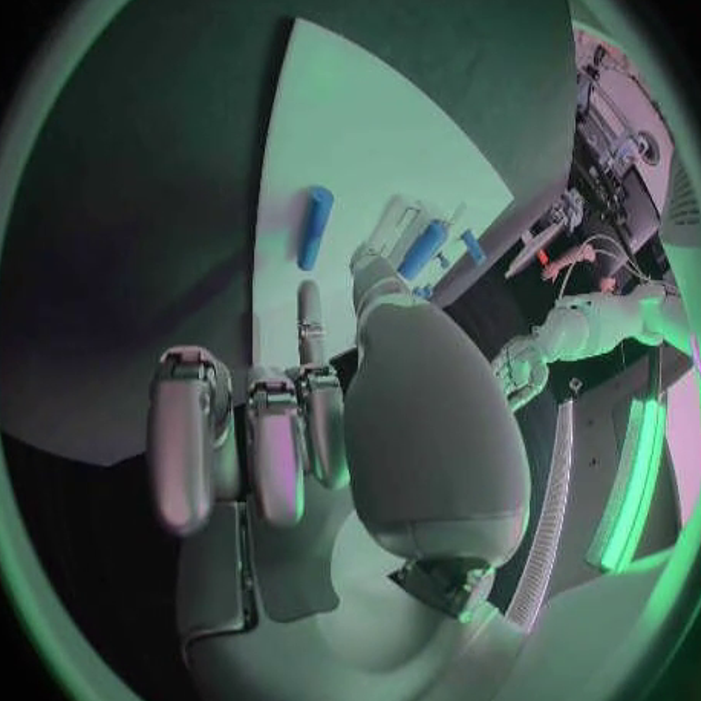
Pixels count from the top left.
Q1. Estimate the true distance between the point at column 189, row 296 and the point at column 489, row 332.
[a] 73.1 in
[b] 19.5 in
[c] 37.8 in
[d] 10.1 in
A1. a

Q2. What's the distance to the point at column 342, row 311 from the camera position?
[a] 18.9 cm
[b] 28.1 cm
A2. b

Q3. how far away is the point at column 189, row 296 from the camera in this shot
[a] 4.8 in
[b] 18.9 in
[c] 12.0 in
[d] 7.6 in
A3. a

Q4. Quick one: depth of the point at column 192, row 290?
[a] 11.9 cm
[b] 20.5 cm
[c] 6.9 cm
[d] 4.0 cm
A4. a

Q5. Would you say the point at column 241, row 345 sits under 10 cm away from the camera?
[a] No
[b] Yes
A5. a

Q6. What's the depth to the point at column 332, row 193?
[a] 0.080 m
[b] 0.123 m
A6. b

